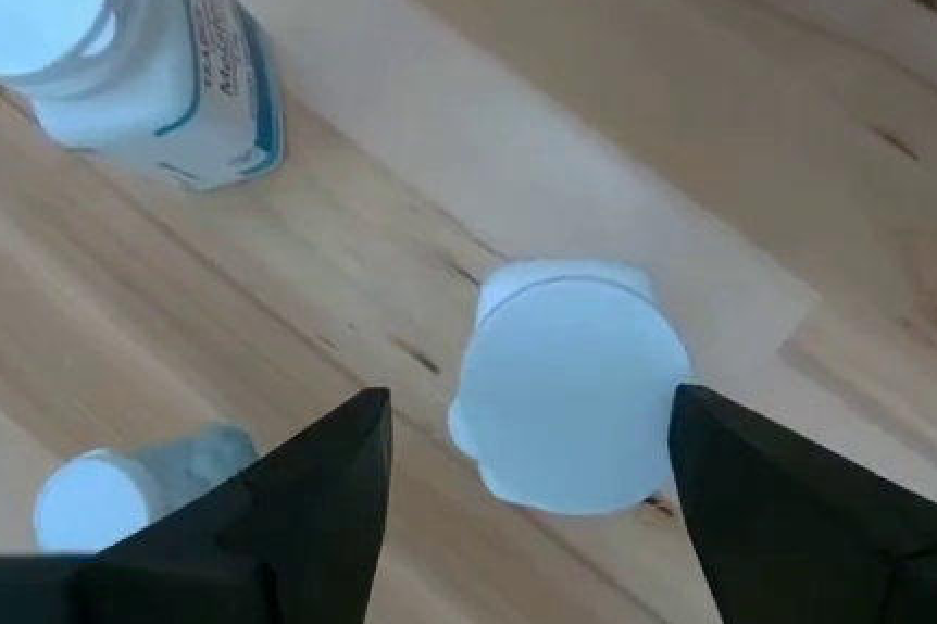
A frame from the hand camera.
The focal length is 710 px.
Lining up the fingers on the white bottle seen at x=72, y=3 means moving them 3 in left and 2 in up.
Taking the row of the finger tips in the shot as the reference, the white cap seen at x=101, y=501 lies below it.
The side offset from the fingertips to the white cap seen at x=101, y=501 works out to 4 in left.
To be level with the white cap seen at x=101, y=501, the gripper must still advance 1 in.
